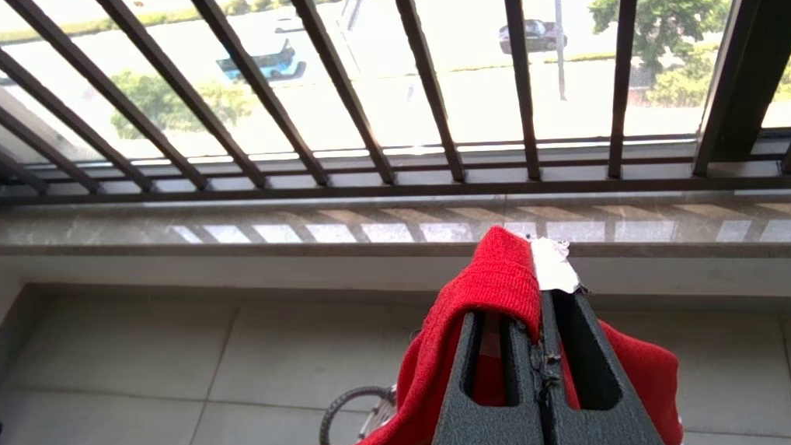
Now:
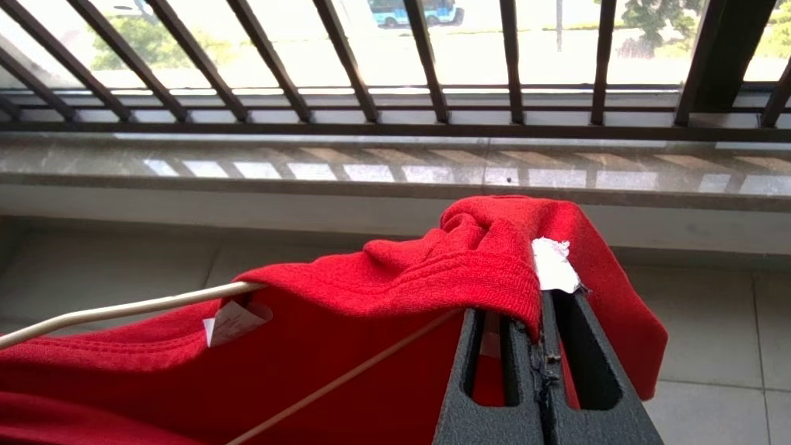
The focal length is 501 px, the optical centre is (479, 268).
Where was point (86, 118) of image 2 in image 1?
[110, 190]
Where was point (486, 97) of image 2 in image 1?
[501, 154]
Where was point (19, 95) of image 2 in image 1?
[44, 169]
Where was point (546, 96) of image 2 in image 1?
[562, 151]
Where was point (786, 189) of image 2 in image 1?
out of view
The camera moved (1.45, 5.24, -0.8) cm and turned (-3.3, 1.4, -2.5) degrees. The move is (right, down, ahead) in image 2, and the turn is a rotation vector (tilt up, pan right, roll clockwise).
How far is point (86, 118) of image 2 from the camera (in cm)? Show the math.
Match in image 1: (110, 190)
Lens distortion: small
With the camera's turn undone = (110, 190) rotated by (3.3, -1.4, 2.5) degrees = (91, 142)
Shift in y = 142 - 118 = 24 px
Pixels from centre = 142 - 268 = -126 px
Depth = (focal length · move down - pixels from centre · move ahead) / shift = (501 · 5.24 - (-126) · (-0.8)) / 24 = (2625.24 - 100.8) / 24 = 2524.44 / 24 = 105.2 cm
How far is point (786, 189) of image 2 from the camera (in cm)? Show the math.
Match in image 1: out of view, so can't triangulate
Depth by eye ≈ 80.8 cm
